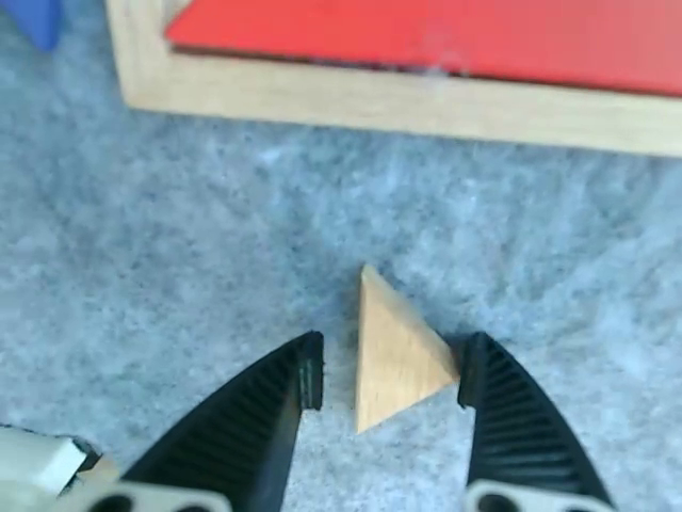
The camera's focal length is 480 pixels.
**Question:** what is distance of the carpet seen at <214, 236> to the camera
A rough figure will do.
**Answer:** 11 cm

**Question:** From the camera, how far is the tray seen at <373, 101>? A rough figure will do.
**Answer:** 8 cm

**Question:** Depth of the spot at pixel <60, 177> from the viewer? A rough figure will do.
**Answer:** 11 cm

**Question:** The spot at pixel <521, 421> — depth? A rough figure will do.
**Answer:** 9 cm

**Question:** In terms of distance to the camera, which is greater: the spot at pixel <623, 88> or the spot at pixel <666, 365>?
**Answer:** The spot at pixel <666, 365>

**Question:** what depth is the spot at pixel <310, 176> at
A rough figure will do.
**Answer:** 10 cm

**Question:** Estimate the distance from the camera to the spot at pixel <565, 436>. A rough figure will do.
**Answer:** 9 cm

